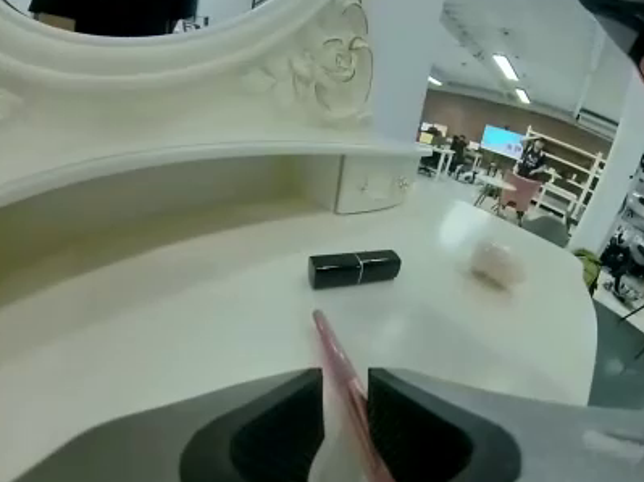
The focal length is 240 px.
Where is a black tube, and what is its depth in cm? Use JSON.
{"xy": [352, 270], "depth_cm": 18.0}
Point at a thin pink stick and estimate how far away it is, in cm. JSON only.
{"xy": [333, 347], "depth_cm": 13.4}
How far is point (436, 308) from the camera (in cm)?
18.0
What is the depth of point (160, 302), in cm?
14.1
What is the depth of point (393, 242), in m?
0.262
